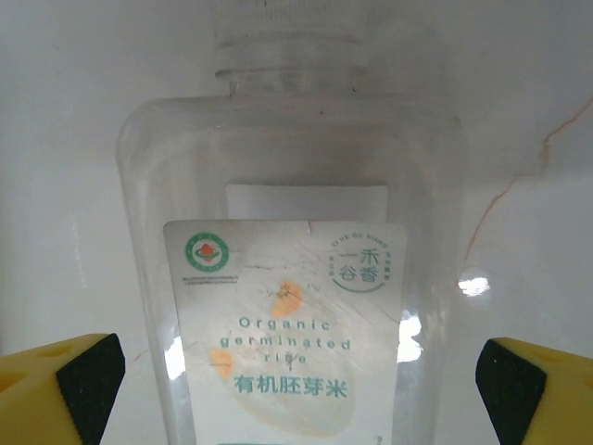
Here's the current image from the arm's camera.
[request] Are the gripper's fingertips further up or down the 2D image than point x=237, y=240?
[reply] Down
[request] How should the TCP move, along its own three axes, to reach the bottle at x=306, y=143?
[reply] Right 0.2 cm, up 3.8 cm and forward 6.5 cm
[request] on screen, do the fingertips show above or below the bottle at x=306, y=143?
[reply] Below
